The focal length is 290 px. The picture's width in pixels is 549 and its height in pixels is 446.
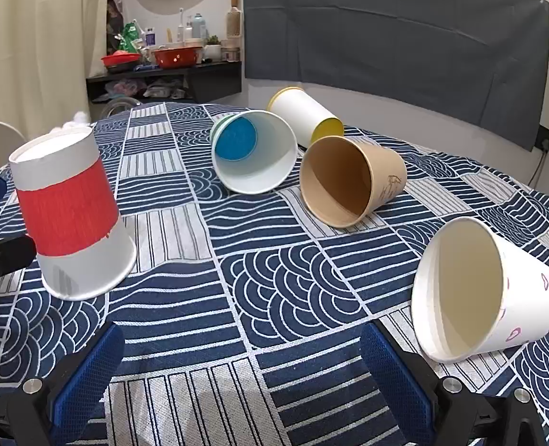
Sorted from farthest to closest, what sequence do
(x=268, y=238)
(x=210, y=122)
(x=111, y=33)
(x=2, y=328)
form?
(x=111, y=33) → (x=210, y=122) → (x=268, y=238) → (x=2, y=328)

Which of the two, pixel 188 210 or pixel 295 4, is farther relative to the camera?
pixel 295 4

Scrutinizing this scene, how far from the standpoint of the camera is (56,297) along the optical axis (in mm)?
143

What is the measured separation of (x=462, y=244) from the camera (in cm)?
13.4

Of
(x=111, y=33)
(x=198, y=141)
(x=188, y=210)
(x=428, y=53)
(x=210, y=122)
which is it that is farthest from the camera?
(x=111, y=33)

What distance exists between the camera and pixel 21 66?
2.291 feet

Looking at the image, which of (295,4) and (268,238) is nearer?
(268,238)

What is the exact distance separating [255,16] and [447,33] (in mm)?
705

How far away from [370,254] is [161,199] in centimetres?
18.0

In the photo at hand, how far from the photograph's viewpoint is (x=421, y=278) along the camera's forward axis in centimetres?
16.3

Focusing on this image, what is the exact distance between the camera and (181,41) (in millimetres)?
1051

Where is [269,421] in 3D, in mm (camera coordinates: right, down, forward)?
(0, 85, 105)

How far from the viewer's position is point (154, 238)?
0.659 ft

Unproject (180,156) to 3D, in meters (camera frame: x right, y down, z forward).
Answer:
(-0.110, -0.081, 0.332)

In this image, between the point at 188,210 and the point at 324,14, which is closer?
the point at 188,210

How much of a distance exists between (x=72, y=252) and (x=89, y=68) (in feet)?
4.410

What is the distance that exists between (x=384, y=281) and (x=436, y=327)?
48 mm

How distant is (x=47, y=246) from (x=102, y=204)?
4.1cm

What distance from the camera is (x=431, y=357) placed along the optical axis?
134 millimetres

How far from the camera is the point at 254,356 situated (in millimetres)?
132

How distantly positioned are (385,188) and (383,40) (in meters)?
0.890

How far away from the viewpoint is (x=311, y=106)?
13.73 inches

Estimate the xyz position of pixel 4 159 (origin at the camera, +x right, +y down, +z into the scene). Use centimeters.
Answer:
(-76.3, -20.6, 56.2)
